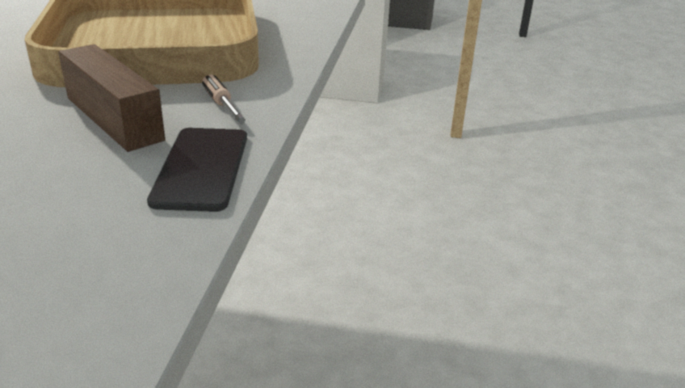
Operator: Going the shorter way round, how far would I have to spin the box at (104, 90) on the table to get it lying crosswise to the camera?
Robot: 50 deg
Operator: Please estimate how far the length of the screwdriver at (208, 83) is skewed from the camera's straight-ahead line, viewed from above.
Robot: 28 deg
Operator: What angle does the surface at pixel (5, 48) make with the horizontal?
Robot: 0 deg
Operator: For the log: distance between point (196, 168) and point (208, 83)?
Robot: 187 millimetres
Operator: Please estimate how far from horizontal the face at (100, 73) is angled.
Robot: 0 deg
